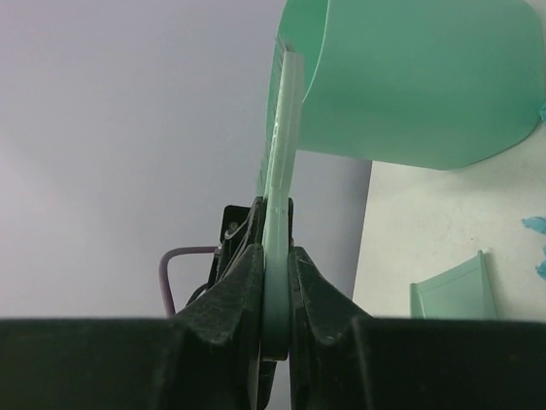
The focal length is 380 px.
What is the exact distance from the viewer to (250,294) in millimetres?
94

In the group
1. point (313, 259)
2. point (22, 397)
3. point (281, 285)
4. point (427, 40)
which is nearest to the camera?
point (22, 397)

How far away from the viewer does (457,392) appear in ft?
0.098

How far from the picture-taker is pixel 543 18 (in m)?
0.407

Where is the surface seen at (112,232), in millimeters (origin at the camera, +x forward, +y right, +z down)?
(688, -286, 49)

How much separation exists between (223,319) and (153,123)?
2.227ft

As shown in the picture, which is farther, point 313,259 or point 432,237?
point 313,259

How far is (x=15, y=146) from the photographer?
0.651 m

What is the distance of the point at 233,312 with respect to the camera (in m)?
0.083

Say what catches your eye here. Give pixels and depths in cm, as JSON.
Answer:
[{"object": "tall mint-green bin", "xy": [413, 71], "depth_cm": 34.4}, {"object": "brush handle", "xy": [285, 158], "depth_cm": 16.8}, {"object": "mint-green dustpan", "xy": [452, 290], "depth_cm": 48.3}]

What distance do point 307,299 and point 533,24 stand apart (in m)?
0.465

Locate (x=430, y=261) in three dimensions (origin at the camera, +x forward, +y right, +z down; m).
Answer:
(0.536, 0.224, 0.081)

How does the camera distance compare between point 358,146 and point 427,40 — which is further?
point 358,146

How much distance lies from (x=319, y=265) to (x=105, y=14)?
61.4 centimetres

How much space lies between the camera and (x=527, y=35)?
15.32 inches

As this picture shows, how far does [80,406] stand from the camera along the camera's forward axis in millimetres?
30

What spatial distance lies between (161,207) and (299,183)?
26.9 centimetres

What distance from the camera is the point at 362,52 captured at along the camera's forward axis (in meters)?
0.328
